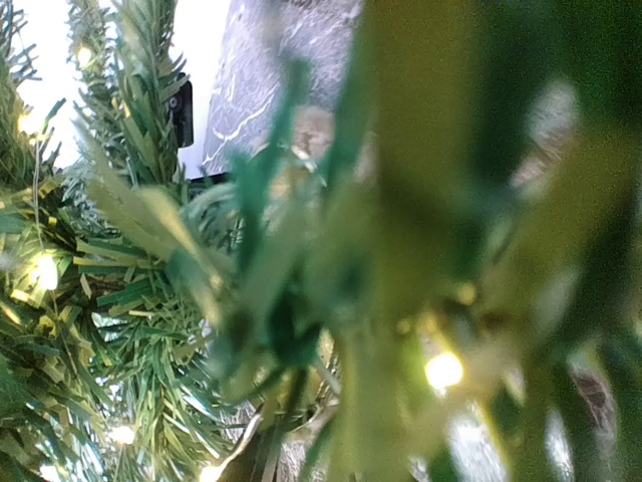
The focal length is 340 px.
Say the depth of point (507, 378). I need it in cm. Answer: 10 cm
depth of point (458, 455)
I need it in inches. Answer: 4 in
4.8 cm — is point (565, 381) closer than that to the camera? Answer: no
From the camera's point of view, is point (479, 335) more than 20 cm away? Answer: no
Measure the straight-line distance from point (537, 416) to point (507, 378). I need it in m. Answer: 0.02 m
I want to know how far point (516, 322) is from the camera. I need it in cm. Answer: 10 cm
